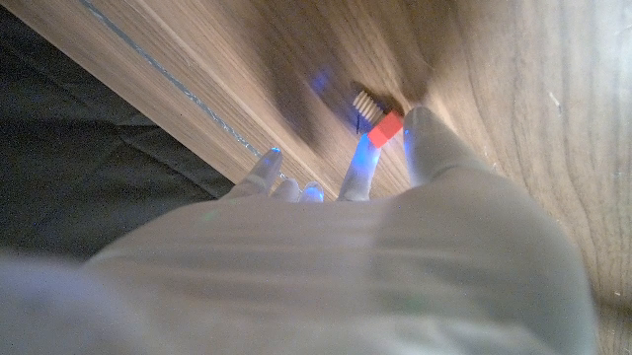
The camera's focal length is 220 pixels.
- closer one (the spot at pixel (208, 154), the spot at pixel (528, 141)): the spot at pixel (528, 141)
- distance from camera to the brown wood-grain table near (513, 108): 0.112 m
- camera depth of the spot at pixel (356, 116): 0.168 m
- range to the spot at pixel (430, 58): 0.112 m
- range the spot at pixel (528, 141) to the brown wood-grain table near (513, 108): 0.024 m
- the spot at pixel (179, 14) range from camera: 0.172 m
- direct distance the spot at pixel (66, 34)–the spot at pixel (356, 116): 0.424 m
